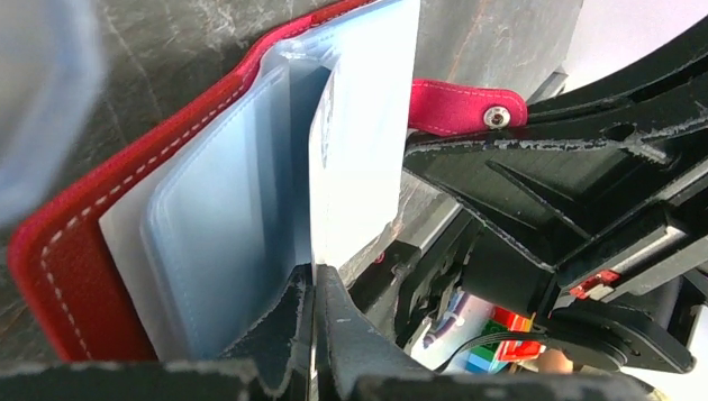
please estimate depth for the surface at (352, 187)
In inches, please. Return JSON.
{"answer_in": 7.0}
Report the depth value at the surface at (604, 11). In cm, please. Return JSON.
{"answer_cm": 50.9}
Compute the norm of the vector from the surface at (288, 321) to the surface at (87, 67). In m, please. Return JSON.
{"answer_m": 0.061}
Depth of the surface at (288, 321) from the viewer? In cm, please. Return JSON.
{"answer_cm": 9.8}
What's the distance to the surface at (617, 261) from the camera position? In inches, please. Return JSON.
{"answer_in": 7.4}
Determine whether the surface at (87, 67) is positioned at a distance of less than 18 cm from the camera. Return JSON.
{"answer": true}
